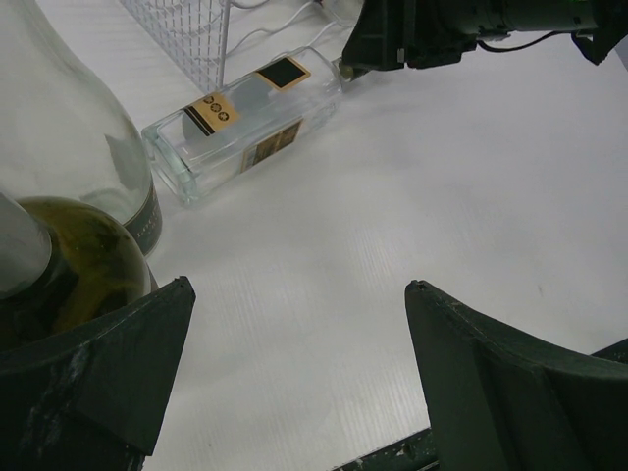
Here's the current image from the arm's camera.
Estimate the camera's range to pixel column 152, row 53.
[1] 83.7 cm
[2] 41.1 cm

2

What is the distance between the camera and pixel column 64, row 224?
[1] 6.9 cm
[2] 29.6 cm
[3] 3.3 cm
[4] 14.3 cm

4

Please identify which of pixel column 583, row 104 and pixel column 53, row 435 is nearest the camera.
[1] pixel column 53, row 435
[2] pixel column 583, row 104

1

